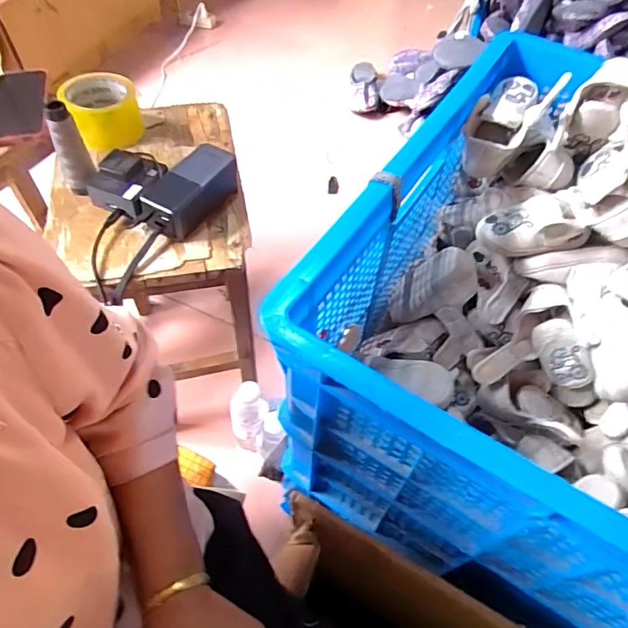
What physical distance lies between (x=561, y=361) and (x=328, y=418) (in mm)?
386

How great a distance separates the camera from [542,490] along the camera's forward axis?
0.346m

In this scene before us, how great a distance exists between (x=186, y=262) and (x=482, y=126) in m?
0.438

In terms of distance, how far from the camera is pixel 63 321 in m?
0.264

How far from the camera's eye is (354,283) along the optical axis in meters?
0.559

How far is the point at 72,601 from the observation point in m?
0.310

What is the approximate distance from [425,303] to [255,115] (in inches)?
47.21

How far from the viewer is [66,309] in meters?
0.261

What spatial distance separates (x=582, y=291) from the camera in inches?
26.40

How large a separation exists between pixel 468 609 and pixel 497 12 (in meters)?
1.522

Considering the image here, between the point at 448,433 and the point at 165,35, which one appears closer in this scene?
the point at 448,433

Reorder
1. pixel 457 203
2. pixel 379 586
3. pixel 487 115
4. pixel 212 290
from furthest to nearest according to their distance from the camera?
pixel 212 290, pixel 457 203, pixel 487 115, pixel 379 586

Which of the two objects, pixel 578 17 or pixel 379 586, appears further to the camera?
pixel 578 17

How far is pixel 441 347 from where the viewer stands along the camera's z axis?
0.765 meters

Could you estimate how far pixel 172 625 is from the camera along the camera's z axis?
1.146 ft

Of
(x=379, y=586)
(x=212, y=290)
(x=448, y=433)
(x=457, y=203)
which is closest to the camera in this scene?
(x=448, y=433)

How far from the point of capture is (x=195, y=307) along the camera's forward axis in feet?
3.594

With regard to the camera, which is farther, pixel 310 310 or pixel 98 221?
pixel 98 221

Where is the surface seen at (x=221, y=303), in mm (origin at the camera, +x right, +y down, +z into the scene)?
(-204, -23, 1100)

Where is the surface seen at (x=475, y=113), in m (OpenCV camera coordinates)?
(0.218, -0.271, 0.672)

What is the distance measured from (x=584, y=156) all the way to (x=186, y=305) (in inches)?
31.34

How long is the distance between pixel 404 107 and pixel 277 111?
0.422 m

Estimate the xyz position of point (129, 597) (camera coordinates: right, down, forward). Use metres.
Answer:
(-0.145, 0.223, 0.392)
